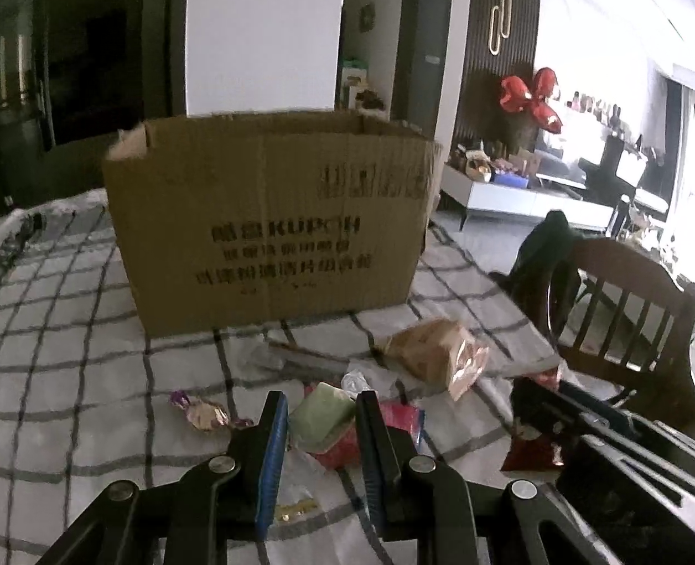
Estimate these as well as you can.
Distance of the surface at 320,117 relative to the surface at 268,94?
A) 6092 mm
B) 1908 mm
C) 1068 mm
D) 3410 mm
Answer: C
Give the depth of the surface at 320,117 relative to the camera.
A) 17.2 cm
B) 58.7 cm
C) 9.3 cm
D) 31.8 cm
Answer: D
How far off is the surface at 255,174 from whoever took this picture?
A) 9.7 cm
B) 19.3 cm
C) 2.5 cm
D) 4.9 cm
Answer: B
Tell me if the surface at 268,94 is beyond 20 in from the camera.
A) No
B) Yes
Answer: B
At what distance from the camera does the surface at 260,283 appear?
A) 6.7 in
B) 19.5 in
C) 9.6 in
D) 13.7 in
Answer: C
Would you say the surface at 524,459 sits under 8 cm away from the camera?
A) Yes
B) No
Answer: B
